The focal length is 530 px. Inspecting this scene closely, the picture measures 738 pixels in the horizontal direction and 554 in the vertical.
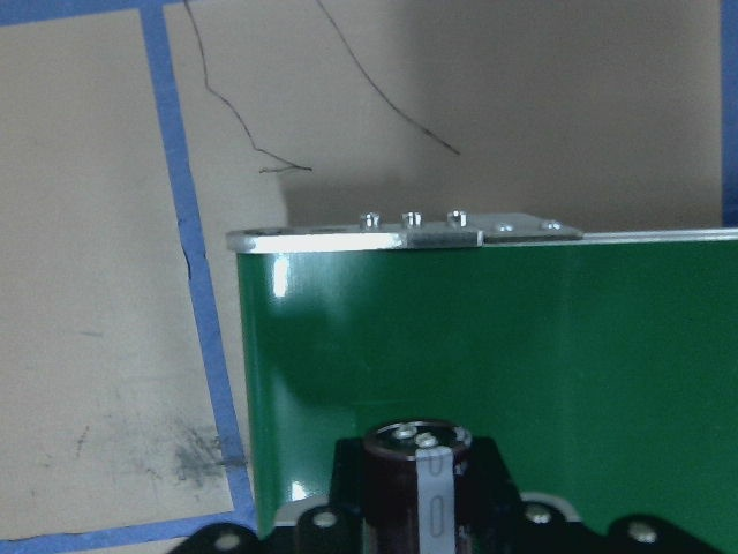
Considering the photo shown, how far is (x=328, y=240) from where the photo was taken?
0.168 m

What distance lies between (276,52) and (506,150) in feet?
0.356

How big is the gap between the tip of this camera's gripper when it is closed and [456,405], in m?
0.032

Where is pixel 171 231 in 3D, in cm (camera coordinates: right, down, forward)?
(-9.1, -2.0, 23.9)

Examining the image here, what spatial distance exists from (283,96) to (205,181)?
5.0 cm

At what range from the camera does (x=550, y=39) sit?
22.9cm

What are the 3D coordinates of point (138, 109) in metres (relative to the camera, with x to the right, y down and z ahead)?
(-0.101, -0.072, 0.230)

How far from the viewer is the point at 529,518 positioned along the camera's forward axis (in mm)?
111

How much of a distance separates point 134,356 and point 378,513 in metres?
0.161

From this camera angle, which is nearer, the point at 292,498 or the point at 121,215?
the point at 292,498

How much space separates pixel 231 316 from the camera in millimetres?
247

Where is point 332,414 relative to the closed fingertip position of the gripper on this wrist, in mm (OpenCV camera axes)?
(-26, -11, 23)

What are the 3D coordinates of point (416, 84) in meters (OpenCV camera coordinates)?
(0.018, -0.083, 0.231)

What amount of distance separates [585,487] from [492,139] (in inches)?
5.72

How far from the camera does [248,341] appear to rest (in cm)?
18.0

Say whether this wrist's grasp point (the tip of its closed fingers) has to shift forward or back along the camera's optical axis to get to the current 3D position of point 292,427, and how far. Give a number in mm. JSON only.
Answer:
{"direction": "forward", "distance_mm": 24}

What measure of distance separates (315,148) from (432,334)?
10.4cm

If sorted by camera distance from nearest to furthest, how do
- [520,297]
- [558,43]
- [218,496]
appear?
[520,297] → [558,43] → [218,496]

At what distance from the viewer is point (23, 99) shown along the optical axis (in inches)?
8.96

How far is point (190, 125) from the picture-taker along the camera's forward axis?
23.1cm

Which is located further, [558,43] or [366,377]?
[558,43]

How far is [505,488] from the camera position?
4.98 inches

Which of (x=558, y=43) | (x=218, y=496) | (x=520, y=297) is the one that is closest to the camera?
(x=520, y=297)

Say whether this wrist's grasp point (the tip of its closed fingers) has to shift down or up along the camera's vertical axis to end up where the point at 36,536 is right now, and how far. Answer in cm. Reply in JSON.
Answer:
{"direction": "down", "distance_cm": 7.2}

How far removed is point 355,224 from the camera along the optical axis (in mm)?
240

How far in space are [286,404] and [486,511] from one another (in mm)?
80

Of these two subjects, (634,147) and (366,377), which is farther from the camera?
(634,147)
